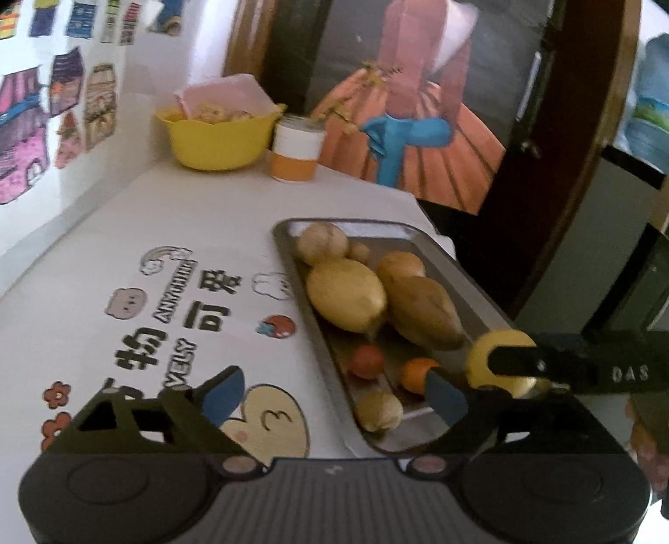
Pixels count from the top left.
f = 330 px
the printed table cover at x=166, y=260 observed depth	0.27 m
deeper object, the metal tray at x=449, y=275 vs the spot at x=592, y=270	the spot at x=592, y=270
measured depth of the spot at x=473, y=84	0.71 m
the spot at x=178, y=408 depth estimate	0.08 m
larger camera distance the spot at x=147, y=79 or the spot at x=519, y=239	the spot at x=519, y=239
